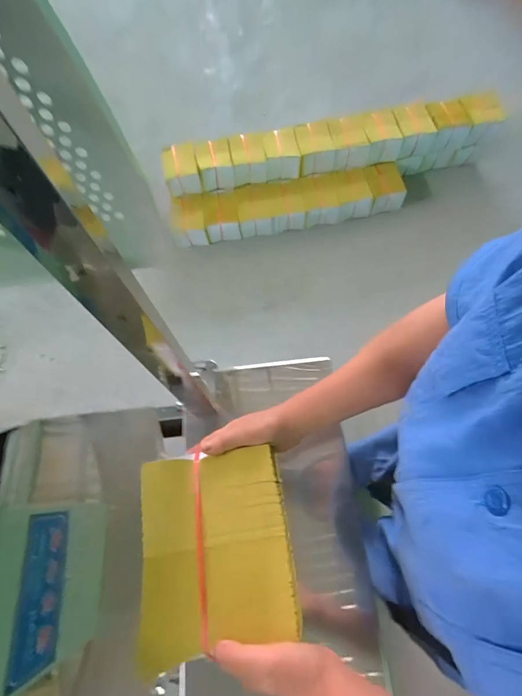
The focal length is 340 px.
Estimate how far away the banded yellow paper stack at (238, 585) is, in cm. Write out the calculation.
Edges: (159, 459), (157, 677)
Real size ≈ 24.1 cm
Size in the image = √((159 - 157)² + (677 - 459)²) = 218 px
Depth = focal length × real size / size in the image = 340 × 24.1 / 218 = 37.6 cm
